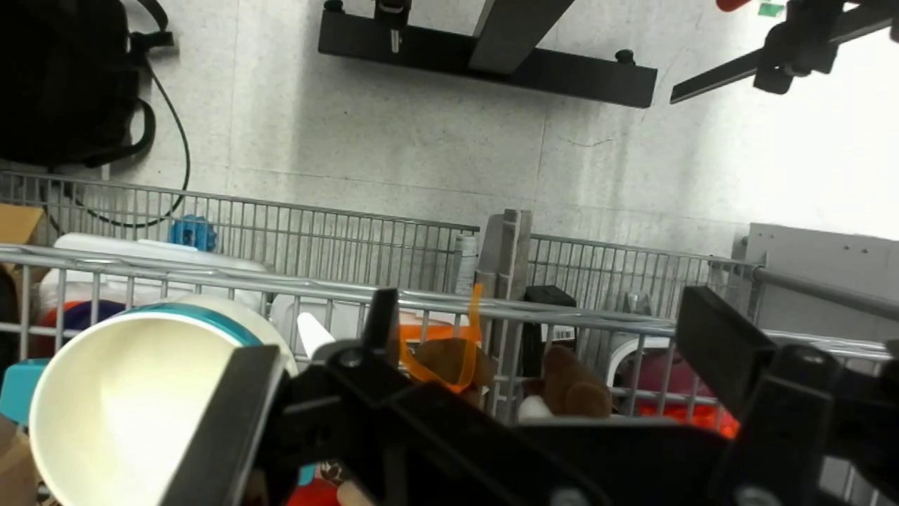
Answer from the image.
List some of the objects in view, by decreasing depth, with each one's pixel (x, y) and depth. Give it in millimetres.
1. blue plastic toy: [197, 232], 984 mm
2. white plastic bottle: [466, 247], 880 mm
3. black backpack: [70, 70], 825 mm
4. white bowl: [114, 415], 311 mm
5. brown plush toy: [444, 358], 308 mm
6. brown plush toy: [567, 387], 298 mm

